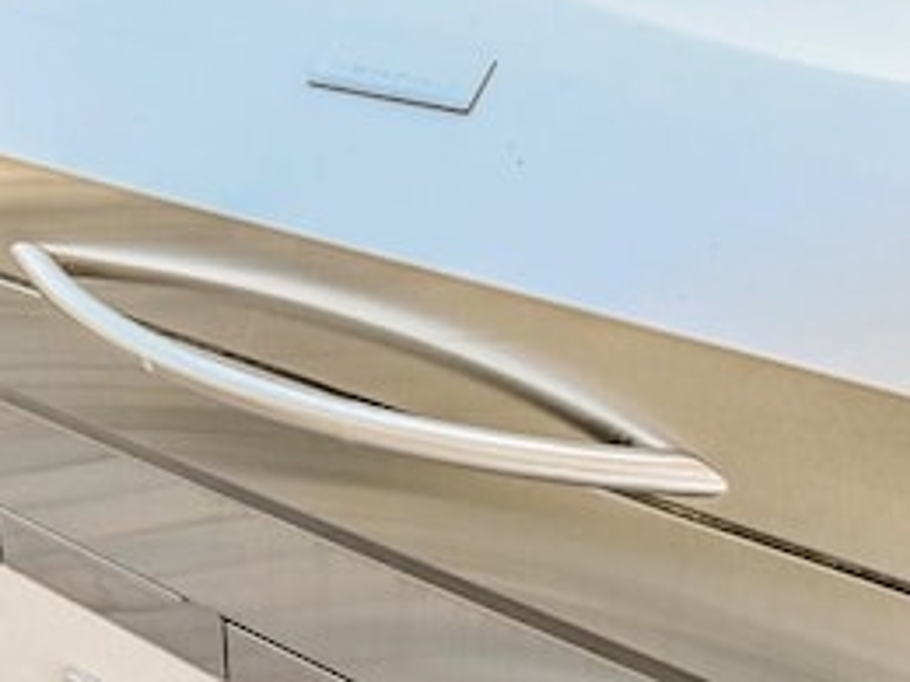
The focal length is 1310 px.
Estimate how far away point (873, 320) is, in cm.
79.8
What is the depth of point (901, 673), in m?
0.83
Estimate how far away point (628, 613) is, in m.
0.91
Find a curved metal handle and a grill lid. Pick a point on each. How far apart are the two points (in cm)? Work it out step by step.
Curved metal handle: at (369, 417), depth: about 91.9 cm
Grill lid: at (628, 131), depth: about 92.0 cm
Gap across the image: about 27.2 cm
Depth gap = 92.0 - 91.9 = 0.1 cm
Straight-line distance = sqrt(gap across the image^2 + depth gap^2) = sqrt(27.2^2 + 0.1^2) = 27.2 cm
